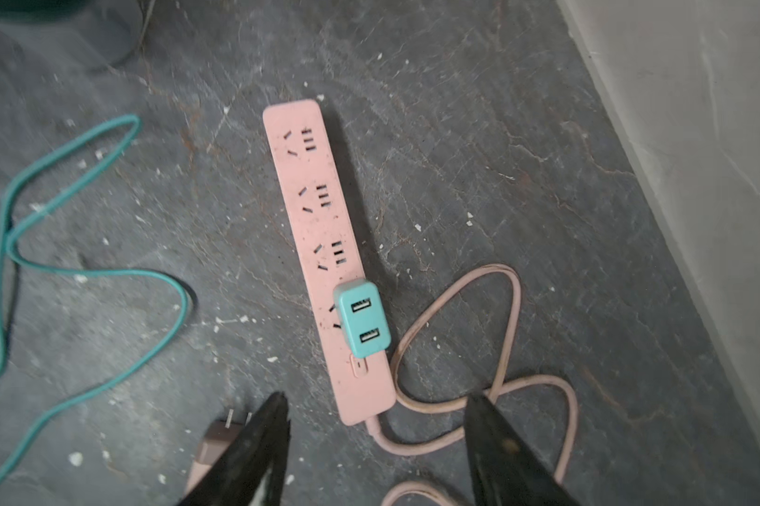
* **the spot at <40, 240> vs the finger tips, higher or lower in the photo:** higher
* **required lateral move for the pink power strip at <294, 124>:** left
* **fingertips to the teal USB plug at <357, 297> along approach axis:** 0.091 m
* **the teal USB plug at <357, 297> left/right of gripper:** left
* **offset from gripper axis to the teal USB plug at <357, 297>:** left 0.017 m, down 0.034 m
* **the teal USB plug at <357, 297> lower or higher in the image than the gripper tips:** higher
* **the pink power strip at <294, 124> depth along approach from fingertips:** 0.180 m
